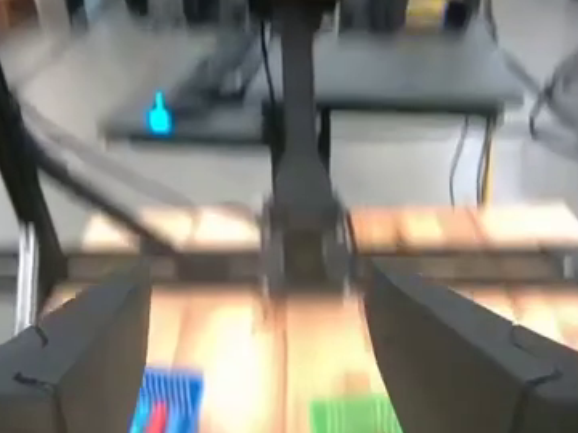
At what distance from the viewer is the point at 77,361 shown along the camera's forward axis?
0.199 feet

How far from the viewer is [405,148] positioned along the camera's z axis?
8.787 feet

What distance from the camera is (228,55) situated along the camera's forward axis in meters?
1.24

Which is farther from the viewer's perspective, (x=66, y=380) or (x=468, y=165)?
(x=468, y=165)

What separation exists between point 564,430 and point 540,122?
3.21 meters

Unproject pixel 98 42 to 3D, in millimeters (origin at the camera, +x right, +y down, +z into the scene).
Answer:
(-1737, -1593, 4480)

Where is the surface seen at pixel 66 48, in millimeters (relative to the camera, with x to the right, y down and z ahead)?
(-2017, -1525, 4411)

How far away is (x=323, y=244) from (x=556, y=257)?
314 mm

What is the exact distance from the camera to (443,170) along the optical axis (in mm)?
2487

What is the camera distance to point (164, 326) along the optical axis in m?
0.68

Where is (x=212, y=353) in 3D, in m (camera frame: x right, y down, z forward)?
(-0.096, 0.169, 0.641)

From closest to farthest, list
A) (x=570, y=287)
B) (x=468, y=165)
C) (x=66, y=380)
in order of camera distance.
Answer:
(x=66, y=380), (x=570, y=287), (x=468, y=165)

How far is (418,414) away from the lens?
0.09m

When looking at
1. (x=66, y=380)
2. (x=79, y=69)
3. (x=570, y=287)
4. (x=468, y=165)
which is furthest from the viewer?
(x=79, y=69)

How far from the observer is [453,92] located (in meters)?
0.90

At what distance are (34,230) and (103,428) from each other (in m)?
0.68

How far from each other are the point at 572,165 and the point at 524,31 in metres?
1.91

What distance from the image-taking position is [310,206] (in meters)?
0.64

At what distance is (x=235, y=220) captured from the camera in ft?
2.79

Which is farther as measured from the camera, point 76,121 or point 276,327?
point 76,121

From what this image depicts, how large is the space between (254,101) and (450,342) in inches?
40.42

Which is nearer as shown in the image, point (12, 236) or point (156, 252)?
point (156, 252)

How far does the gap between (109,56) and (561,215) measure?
401.6cm
